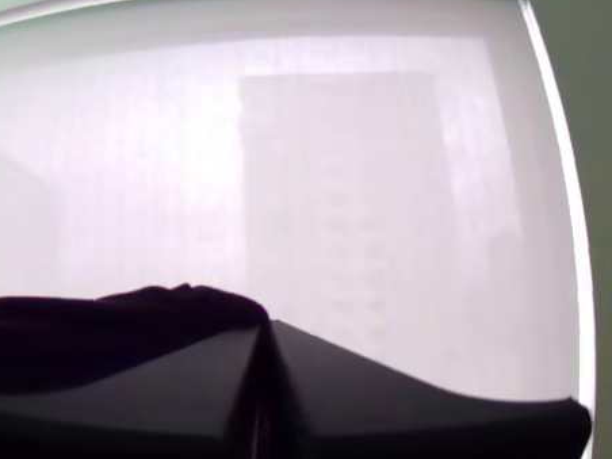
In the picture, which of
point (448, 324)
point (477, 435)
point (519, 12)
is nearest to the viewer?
point (477, 435)

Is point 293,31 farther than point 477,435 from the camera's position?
Yes

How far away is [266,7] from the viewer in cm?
79.0

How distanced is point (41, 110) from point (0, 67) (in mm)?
163

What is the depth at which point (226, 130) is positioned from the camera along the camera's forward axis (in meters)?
0.75

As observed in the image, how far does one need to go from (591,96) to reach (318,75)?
0.56 m

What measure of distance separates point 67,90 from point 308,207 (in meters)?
0.49

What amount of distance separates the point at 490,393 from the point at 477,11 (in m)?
0.72

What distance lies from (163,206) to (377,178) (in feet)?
1.15

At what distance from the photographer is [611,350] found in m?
0.72

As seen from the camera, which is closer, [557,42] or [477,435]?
[477,435]

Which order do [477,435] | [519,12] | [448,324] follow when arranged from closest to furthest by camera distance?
[477,435]
[448,324]
[519,12]

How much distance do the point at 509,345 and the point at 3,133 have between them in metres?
0.99

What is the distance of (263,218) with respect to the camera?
2.412 ft

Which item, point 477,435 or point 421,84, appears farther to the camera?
point 421,84

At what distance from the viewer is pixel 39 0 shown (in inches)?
29.72

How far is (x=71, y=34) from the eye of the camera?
761mm

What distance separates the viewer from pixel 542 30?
79.4 cm

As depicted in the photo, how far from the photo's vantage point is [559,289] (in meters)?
0.75

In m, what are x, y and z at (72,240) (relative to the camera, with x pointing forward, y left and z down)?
(0.708, 0.388, 0.021)

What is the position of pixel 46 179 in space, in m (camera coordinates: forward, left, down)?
(0.719, 0.450, -0.085)

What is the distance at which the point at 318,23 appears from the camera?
0.79m

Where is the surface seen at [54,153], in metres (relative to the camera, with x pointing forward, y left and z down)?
(0.726, 0.440, -0.132)
